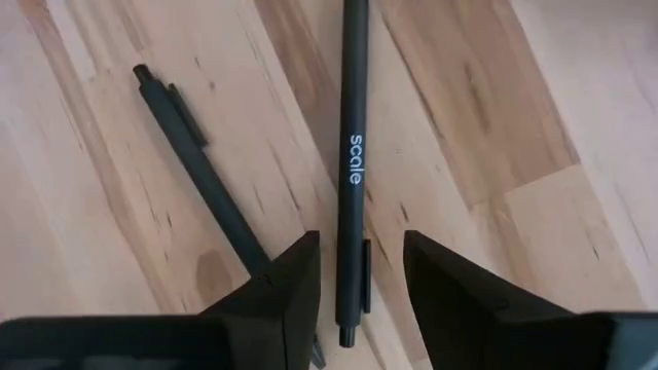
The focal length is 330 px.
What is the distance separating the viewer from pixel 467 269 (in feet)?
0.248

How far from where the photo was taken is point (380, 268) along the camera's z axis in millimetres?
130

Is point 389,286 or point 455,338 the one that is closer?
point 455,338

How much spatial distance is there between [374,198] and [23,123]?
164mm

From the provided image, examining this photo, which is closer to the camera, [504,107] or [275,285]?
[275,285]

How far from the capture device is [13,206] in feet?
0.506

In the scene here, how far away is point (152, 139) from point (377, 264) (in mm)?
108

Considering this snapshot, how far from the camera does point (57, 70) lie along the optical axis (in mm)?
148

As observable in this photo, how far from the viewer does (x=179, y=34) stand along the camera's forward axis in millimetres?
139

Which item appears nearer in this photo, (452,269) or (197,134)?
(452,269)

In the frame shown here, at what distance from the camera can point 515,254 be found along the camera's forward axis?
12.3cm

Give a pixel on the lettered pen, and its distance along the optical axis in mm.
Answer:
(353,176), 125 mm

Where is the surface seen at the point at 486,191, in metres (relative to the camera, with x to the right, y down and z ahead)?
(0.056, 0.003, 0.124)

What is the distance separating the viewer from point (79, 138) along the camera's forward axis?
14.8 centimetres

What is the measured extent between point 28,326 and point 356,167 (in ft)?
0.332

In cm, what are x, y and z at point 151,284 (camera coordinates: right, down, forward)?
(-8.1, 4.4, 14.5)

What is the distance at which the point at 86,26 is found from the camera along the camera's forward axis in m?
0.145

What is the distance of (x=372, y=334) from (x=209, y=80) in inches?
4.83
